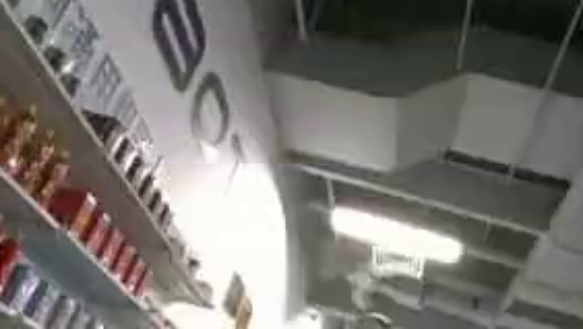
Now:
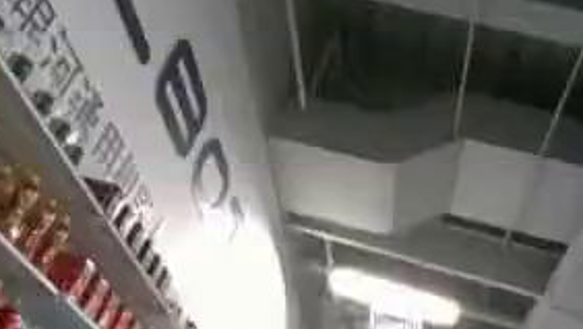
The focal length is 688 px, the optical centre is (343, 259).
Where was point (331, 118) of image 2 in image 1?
[333, 52]
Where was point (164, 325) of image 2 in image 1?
[167, 263]
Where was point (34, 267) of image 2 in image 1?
[34, 201]
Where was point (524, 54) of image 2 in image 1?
out of view
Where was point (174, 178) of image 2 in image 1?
[173, 114]
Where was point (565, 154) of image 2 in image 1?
[571, 87]
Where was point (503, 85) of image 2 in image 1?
[509, 16]
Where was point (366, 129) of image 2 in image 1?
[368, 63]
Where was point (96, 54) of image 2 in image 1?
out of view
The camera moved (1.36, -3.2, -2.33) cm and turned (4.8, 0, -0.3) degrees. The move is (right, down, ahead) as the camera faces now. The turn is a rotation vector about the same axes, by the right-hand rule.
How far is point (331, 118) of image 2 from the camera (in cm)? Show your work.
Same point in image 1: (333, 52)
Lens distortion: small
With the camera's turn undone = (333, 52) rotated by (-4.8, 0, 0.3) degrees = (334, 113)
Disparity in y = 113 - 118 = -5 px, too small to triangulate
Estimated depth ≈ 514.5 cm
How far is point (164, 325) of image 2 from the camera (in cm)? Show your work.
Same point in image 1: (167, 263)
Lens distortion: small
With the camera's turn undone = (167, 263) rotated by (-4.8, 0, 0.3) degrees = (166, 320)
Disparity in y = 320 - 325 = -5 px, too small to triangulate
Estimated depth ≈ 348.1 cm
